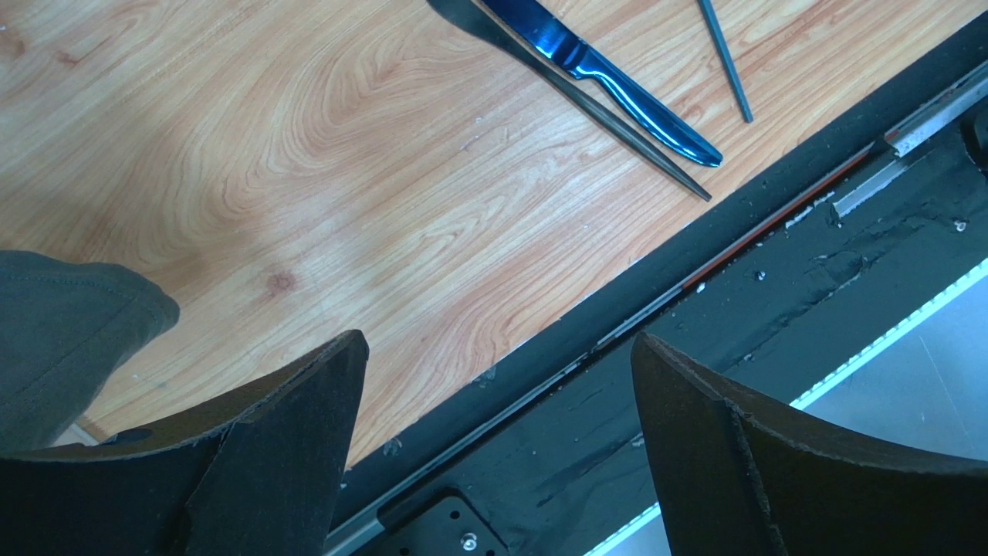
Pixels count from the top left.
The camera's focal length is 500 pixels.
To reach the blue knife at pixel 603,76, the hand has to go right.
From the lens, the dark grey knife at pixel 580,99 is about 28 cm away.
With the gripper as reference, the grey stick at pixel 725,59 sits to the right.
Measured sideways from the fingers, the position of the black rail at pixel 742,301 is 16 cm to the right.
In the left-right direction, the dark grey knife at pixel 580,99 is displaced from the claw by 4 cm to the right.
The axial distance from the jaws to the blue knife at pixel 603,76 is 19 cm.
